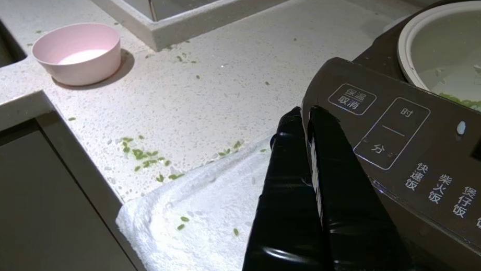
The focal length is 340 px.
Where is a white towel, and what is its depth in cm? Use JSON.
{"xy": [190, 257], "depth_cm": 30.6}
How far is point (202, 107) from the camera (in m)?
0.464
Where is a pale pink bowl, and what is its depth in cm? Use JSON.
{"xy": [77, 51], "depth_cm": 53.4}
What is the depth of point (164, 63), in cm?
53.6
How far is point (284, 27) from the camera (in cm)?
63.0
